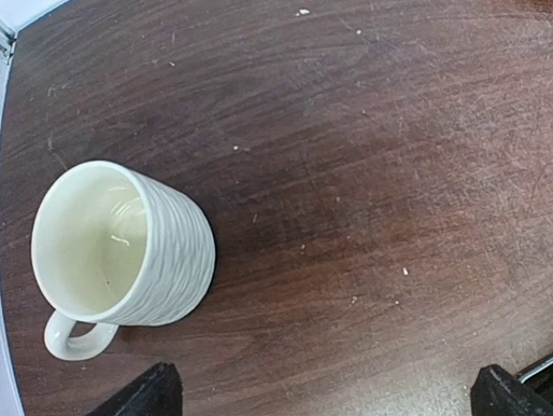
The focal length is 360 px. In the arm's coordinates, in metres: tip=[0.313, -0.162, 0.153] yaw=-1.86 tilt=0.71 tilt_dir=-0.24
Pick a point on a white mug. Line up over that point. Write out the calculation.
White mug: at (124, 250)
Where the gripper would land: (337, 342)
Gap right in the image ≈ -0.159 m
Gap up in the image ≈ 0.058 m
Image right, in the arm's axes = (cos(yaw), sin(yaw)) = (cos(-1.86), sin(-1.86)) = (-0.285, -0.958)
Image up, in the arm's axes = (-sin(yaw), cos(yaw)) = (0.958, -0.285)
Move = gap right × image right + gap up × image up = -0.159 × (-0.285, -0.958) + 0.058 × (0.958, -0.285) = (0.101, 0.136) m
New position = tip + move = (0.313, -0.162) + (0.101, 0.136) = (0.414, -0.026) m
Distance to move = √(0.101² + 0.136²) = 0.169 m
Lined up before the move (within 0.02 m)? 0.169 ≥ 0.02, so no
